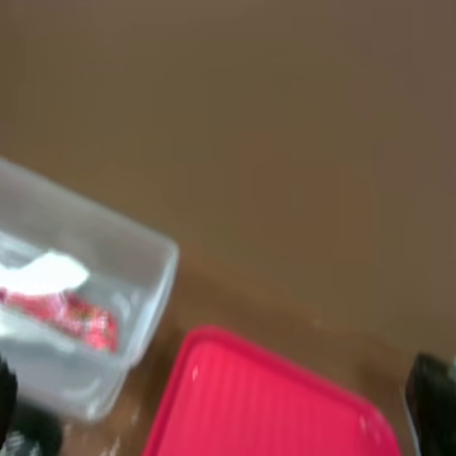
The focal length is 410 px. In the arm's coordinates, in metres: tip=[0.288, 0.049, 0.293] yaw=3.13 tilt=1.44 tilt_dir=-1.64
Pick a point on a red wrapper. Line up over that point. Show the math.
Red wrapper: at (88, 322)
Going straight down, the gripper lands: below the image
Gap right in the image ≈ -0.017 m
Gap up in the image ≈ 0.252 m
Image right, in the arm's axes = (cos(yaw), sin(yaw)) = (cos(3.13), sin(3.13)) = (-1.000, 0.012)
Image up, in the arm's axes = (-sin(yaw), cos(yaw)) = (-0.012, -1.000)
Move = gap right · image right + gap up · image up = -0.017 · (-1.000, 0.012) + 0.252 · (-0.012, -1.000) = (0.014, -0.252) m
New position = tip + move = (0.288, 0.049) + (0.014, -0.252) = (0.302, -0.203) m
Distance to move = √(0.014² + (-0.252)²) = 0.252 m
Lined up already (within 0.02 m)? 0.252 ≥ 0.02, so no
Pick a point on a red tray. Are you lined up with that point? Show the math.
Red tray: at (248, 405)
Going straight down, the gripper lands: below the image
Gap right in the image ≈ 0.186 m
Gap up in the image ≈ 0.215 m
Image right, in the arm's axes = (cos(yaw), sin(yaw)) = (cos(3.13), sin(3.13)) = (-1.000, 0.012)
Image up, in the arm's axes = (-sin(yaw), cos(yaw)) = (-0.012, -1.000)
Move = gap right · image right + gap up · image up = 0.186 · (-1.000, 0.012) + 0.215 · (-0.012, -1.000) = (-0.189, -0.213) m
New position = tip + move = (0.288, 0.049) + (-0.189, -0.213) = (0.099, -0.164) m
Distance to move = √((-0.189)² + (-0.213)²) = 0.285 m
Lined up (within 0.02 m)? 0.285 ≥ 0.02, so no
